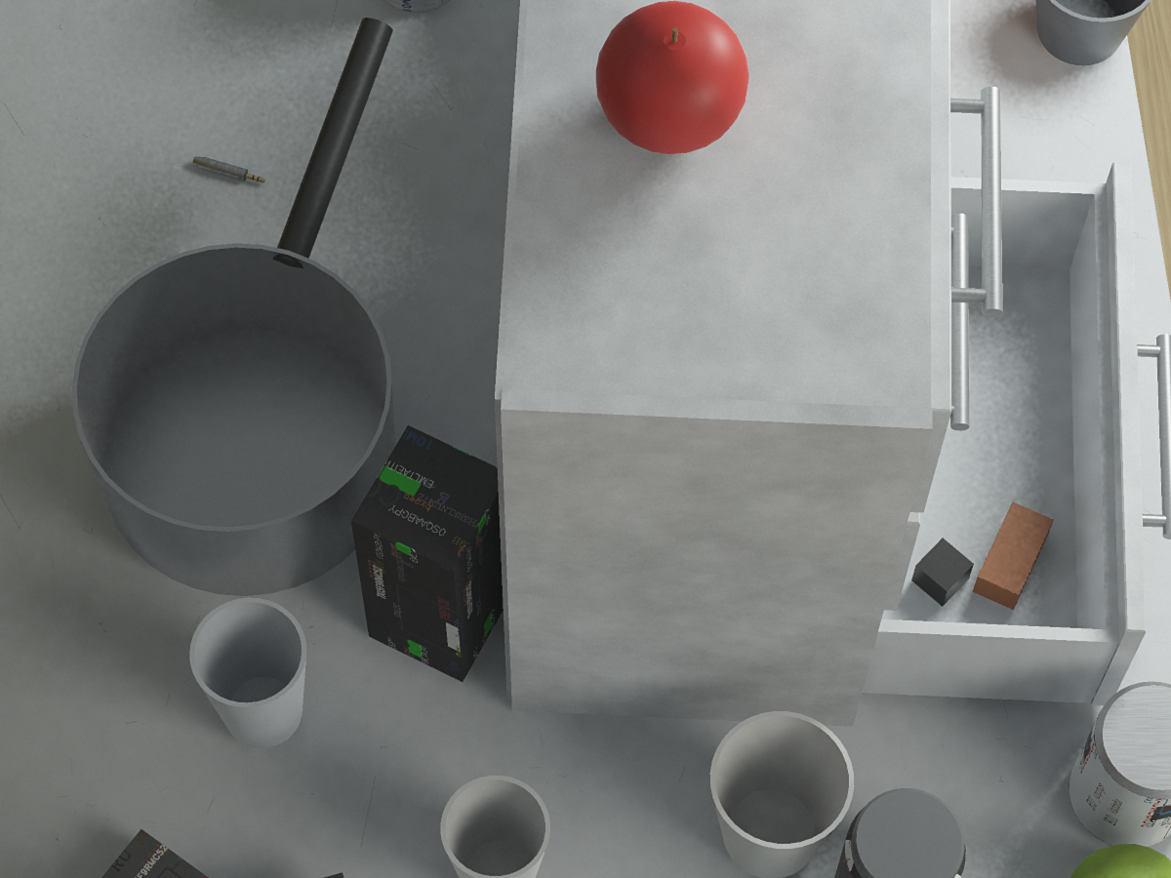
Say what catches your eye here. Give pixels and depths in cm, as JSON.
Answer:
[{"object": "cup", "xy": [496, 828], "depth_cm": 191.2}, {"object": "block", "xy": [1013, 555], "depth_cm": 197.0}]

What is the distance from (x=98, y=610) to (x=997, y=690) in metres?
0.578

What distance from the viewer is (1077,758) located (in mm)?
1932

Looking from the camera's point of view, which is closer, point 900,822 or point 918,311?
point 918,311

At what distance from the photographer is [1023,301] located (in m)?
2.075

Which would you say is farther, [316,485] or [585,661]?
[316,485]

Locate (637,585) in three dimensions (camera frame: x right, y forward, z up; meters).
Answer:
(0.030, 1.762, -0.084)

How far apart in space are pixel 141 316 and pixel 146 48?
0.845ft

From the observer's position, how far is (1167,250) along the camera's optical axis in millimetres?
2858

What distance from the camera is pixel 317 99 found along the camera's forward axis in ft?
7.060

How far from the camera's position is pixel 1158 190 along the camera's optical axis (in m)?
2.884

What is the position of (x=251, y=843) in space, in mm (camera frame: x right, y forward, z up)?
(-209, 1929, -253)

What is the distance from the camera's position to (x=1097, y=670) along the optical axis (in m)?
1.906

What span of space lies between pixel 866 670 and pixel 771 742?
74mm

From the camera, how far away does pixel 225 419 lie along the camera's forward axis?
2045mm

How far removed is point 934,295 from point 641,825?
48.5cm

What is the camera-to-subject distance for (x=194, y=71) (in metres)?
2.160

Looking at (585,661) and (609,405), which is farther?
(585,661)
